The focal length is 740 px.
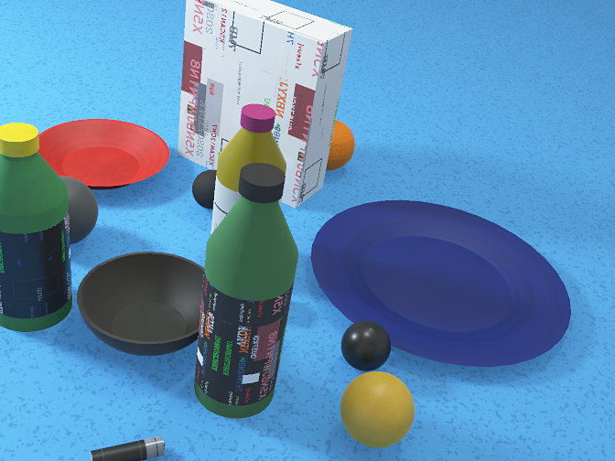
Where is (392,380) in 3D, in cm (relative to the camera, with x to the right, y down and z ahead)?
(6.3, 11.2, 55.3)

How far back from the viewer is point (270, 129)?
642mm

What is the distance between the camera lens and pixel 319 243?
0.755 meters

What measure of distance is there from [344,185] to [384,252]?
0.140m

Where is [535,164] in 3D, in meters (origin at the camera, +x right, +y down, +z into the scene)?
(0.312, -0.091, 1.009)

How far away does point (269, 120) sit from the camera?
634 millimetres

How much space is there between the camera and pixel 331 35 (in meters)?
0.737

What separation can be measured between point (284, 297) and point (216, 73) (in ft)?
1.206

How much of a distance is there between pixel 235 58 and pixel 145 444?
42.4 centimetres

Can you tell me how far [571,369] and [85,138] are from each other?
588mm

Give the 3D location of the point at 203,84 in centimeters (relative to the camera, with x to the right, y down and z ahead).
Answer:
(-11.6, -16.3, 81.7)

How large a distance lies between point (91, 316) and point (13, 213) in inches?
4.47

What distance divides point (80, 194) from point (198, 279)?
0.461 feet

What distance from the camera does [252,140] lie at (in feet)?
2.102

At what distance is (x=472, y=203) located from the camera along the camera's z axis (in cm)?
89.6

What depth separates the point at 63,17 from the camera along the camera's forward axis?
1.190 meters

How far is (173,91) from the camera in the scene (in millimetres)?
1028

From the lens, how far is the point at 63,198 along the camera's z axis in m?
0.571
